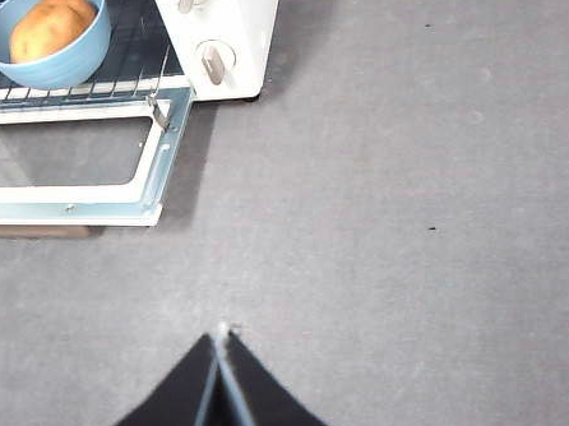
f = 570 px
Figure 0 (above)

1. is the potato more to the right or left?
left
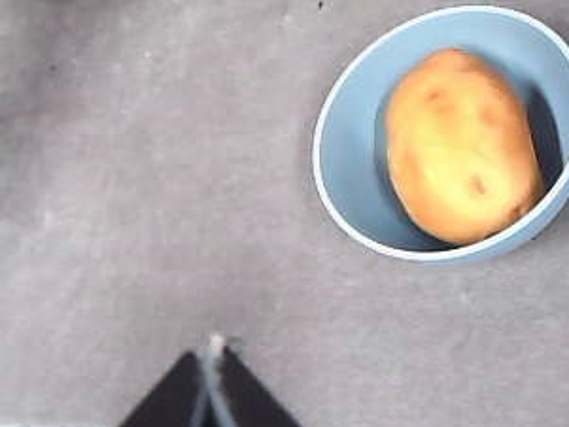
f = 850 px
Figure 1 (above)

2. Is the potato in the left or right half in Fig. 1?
right
